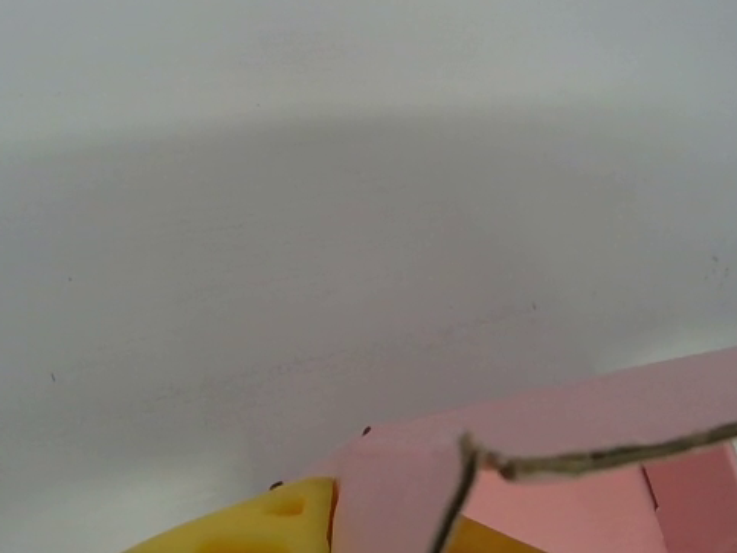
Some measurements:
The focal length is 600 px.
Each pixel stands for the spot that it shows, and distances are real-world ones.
The Euclidean distance from the spot at (x=78, y=214) to the spot at (x=363, y=254) measures 11.7 centimetres.
The estimated depth of the spot at (x=78, y=214) from the camera is 23.1 centimetres.
The spot at (x=586, y=210) sits 30.1 centimetres from the camera.
Seen from the camera, of the spot at (x=655, y=223) and the spot at (x=392, y=417) the further one is the spot at (x=655, y=223).
The 3D distance between the spot at (x=209, y=419) and the spot at (x=601, y=78) comes to 28.4 centimetres.
Of the pair the spot at (x=209, y=419) and the spot at (x=601, y=78), the one farther out is the spot at (x=601, y=78).
The direct distance between the spot at (x=586, y=210) and the spot at (x=655, y=223) works out to 3.8 centimetres.
From the look of it, the spot at (x=363, y=254) is 25.7 centimetres from the camera.
